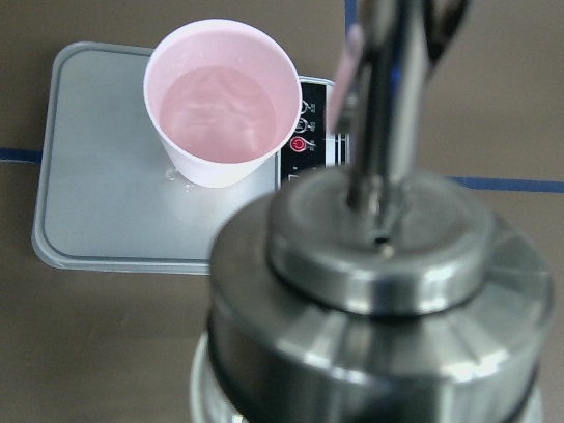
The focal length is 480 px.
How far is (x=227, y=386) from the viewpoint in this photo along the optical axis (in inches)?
4.96

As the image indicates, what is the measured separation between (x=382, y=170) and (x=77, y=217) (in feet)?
0.73

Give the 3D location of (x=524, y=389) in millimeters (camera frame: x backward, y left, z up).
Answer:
(-122, -62, -46)

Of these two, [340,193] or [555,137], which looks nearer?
[340,193]

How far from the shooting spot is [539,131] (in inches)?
16.26

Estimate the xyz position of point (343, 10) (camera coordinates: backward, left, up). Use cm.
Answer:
(-39.8, -5.1, 16.7)

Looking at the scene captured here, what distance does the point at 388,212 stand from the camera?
12.7 centimetres

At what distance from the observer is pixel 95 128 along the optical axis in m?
0.30

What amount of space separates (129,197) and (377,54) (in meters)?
0.22

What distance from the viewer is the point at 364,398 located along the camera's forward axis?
0.344ft

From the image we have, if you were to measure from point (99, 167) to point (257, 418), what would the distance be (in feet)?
0.73

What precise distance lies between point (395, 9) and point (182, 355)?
271 millimetres

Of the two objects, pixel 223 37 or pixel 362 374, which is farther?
pixel 223 37

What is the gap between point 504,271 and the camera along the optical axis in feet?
0.43

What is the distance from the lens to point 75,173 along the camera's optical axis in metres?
0.29

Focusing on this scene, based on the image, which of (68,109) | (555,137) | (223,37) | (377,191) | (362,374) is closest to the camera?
(362,374)

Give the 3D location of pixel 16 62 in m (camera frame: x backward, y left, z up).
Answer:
(-0.340, 0.186, 0.104)

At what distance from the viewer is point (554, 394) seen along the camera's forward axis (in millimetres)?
365

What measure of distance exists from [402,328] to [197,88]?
0.22 metres

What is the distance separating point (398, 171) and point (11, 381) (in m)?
0.29

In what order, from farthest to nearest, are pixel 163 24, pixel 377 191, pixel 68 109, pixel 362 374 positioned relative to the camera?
pixel 163 24 → pixel 68 109 → pixel 377 191 → pixel 362 374

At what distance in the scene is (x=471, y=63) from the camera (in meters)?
0.41

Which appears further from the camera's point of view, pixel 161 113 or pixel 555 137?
pixel 555 137
